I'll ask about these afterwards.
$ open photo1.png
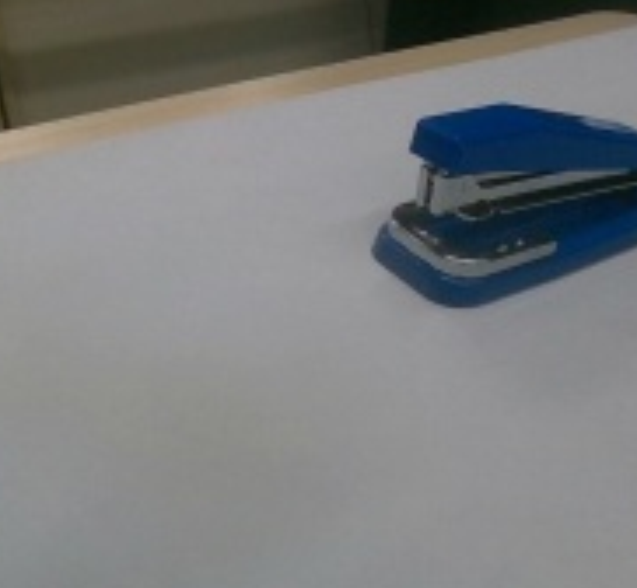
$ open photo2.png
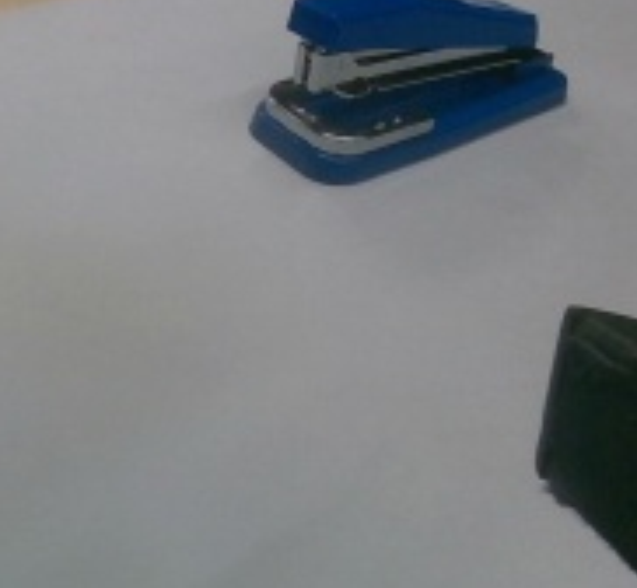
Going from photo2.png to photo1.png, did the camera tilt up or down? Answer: Up.
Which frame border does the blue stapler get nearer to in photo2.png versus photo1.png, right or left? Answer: Left.
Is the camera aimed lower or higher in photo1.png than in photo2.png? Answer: Higher.
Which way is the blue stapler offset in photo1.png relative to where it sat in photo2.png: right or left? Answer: Right.
